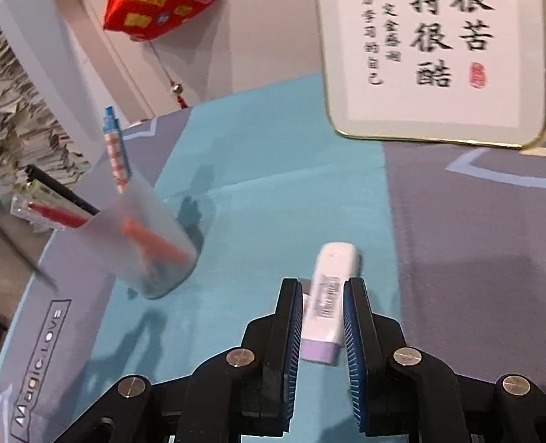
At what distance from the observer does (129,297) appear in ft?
0.98

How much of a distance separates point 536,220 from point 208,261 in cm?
25.0

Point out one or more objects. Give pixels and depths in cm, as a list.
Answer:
- framed calligraphy board (426, 3): 22.1 cm
- frosted pen cup (152, 248): 25.7 cm
- blue pen (115, 149): 23.5 cm
- mat (268, 176): 32.8 cm

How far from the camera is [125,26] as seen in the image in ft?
1.51

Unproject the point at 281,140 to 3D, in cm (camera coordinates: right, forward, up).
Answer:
(0.7, 35.7, 8.2)

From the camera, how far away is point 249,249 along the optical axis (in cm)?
27.9

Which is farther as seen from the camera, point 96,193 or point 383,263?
point 96,193

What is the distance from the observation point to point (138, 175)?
249mm

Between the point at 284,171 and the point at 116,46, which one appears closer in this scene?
the point at 284,171

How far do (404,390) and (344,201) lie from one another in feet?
0.69

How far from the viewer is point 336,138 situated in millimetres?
325

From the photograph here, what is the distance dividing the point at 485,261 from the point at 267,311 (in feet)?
0.48

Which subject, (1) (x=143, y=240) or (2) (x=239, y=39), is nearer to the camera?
(1) (x=143, y=240)

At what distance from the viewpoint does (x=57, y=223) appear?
0.734ft

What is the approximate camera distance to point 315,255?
0.25 meters

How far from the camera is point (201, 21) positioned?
23.04 inches

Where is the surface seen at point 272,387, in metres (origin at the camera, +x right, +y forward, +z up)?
(-0.001, 0.074, -0.037)

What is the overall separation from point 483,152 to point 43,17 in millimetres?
816
